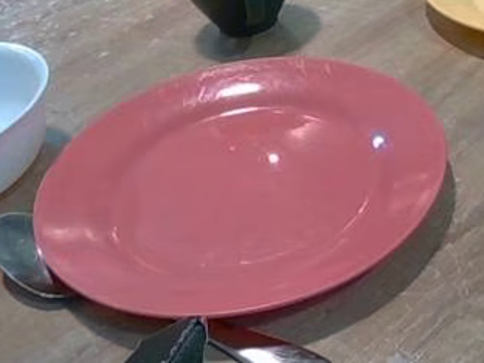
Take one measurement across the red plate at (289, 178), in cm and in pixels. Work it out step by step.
True span ≈ 20.7 cm
Edges: (36, 229), (445, 147)
Span in the image = √((445 - 36)² + (229 - 147)²) = 417 px
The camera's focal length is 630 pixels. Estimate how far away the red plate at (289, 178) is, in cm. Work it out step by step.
Distance from the camera = focal length × true span / span in the image = 630 × 20.7 / 417 = 31.3 cm
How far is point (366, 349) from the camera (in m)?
0.25
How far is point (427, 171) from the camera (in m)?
0.30
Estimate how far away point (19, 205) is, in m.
0.36
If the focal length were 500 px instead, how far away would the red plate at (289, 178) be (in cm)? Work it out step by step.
Distance from the camera = focal length × true span / span in the image = 500 × 20.7 / 417 = 24.8 cm
